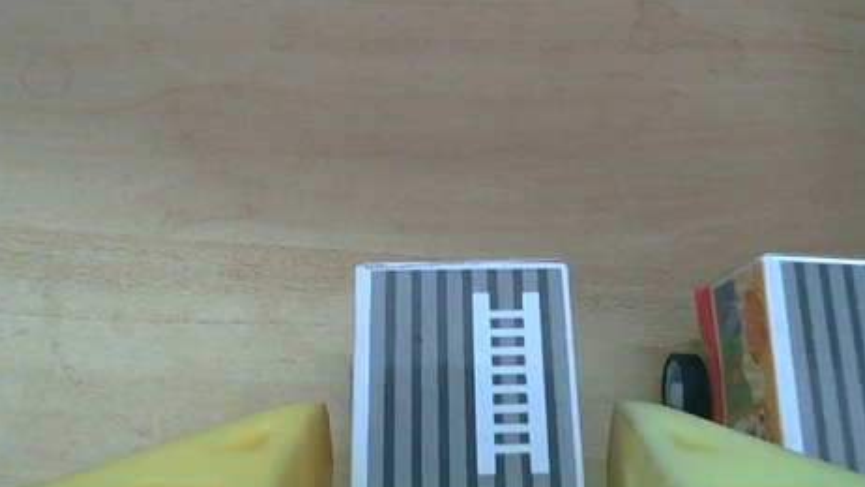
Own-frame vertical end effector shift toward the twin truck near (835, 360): Up
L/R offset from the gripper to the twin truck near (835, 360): Right: 4 cm
